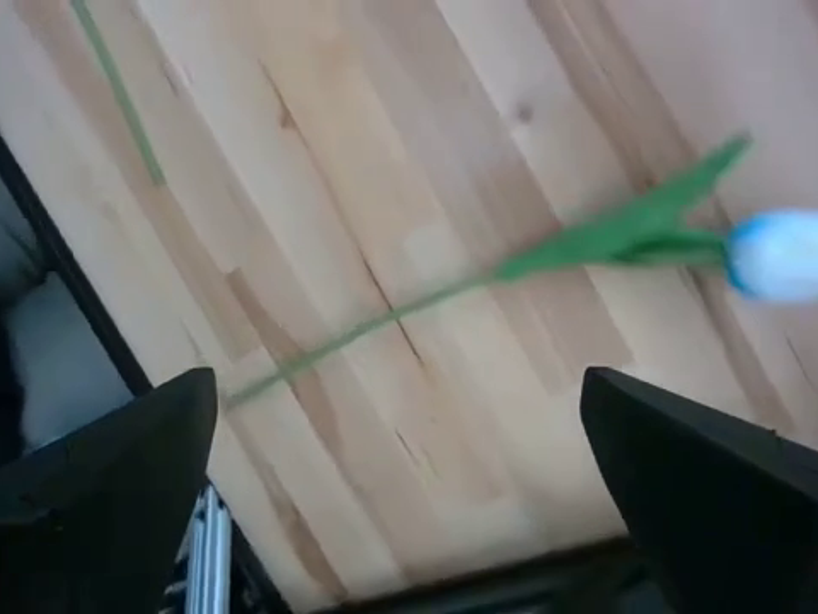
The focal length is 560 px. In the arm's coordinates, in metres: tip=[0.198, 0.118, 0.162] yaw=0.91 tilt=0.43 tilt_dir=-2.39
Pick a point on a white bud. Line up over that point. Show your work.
White bud: pixel (805, 256)
Going straight down, the gripper lands at: (534, 246)
Offset right in the picture ≈ 0.094 m
Offset up in the picture ≈ 0.010 m
Picture right, in the arm's axes = (cos(yaw), sin(yaw)) = (cos(0.91), sin(0.91)) = (0.614, 0.790)
Picture up, in the arm's axes = (-sin(yaw), cos(yaw)) = (-0.790, 0.614)
Move = offset right × picture right + offset up × picture up = 0.094 × (0.614, 0.790) + 0.010 × (-0.790, 0.614) = (0.050, 0.080) m
Target = tip + move = (0.198, 0.118) + (0.050, 0.080) = (0.248, 0.198) m
Length of the move = √(0.050² + 0.080²) = 0.094 m
Lined up before moving (within 0.02 m)? 0.094 ≥ 0.02, so no
